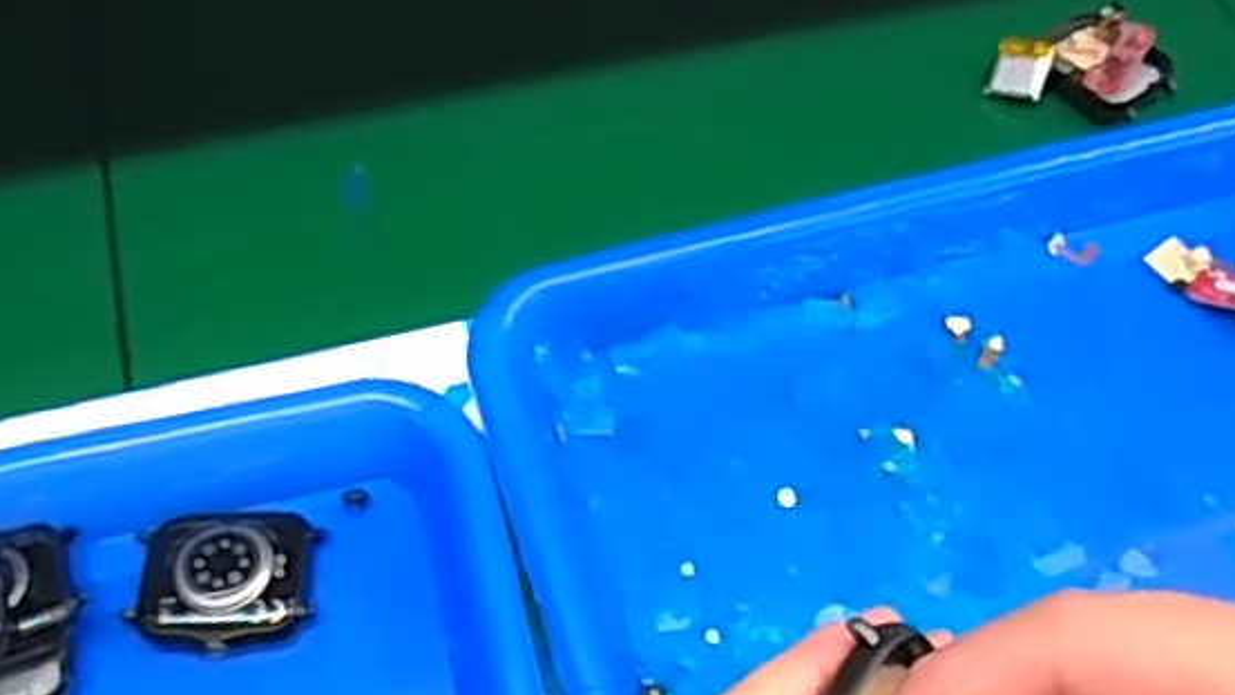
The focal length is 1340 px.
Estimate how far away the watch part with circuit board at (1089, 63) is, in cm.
47.6
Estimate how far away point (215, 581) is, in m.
0.343
